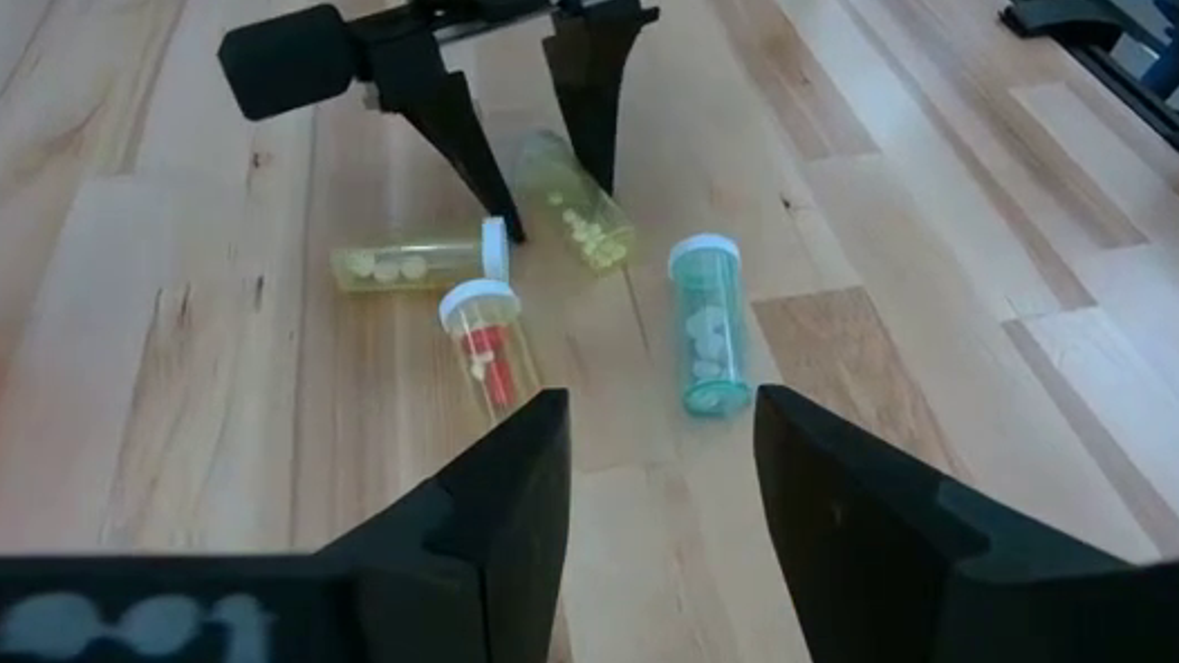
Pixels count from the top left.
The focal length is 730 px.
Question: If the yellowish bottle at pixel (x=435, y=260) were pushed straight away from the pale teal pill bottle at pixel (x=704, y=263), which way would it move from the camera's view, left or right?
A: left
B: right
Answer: A

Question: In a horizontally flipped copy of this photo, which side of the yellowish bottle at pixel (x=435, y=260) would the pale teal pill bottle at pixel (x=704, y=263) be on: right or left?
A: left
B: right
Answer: A

